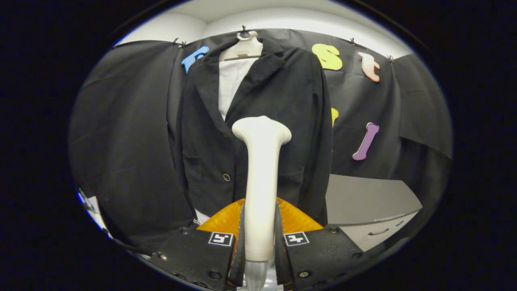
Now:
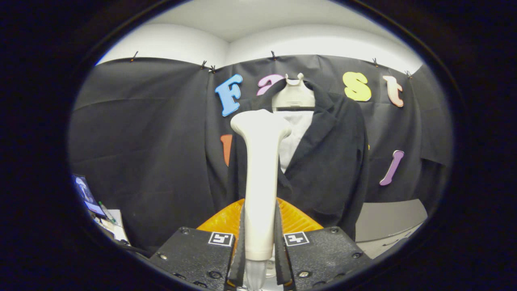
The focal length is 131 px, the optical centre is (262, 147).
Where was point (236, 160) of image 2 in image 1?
[181, 118]
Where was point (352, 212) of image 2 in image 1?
[316, 180]
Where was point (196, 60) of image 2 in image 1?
[168, 38]
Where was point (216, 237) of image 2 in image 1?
on the gripper
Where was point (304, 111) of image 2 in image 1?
[250, 58]
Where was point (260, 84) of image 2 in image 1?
hidden
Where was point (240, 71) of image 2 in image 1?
[209, 44]
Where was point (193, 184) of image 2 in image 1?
[155, 157]
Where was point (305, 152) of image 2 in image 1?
[245, 94]
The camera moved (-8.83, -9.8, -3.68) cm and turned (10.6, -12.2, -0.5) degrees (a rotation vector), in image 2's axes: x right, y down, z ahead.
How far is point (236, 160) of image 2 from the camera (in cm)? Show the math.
Match in image 1: (181, 118)
Lens distortion: too large to triangulate
Depth by eye ≈ 45.2 cm
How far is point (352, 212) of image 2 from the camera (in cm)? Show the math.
Match in image 1: (316, 180)
Lens distortion: too large to triangulate
Depth by eye ≈ 29.4 cm
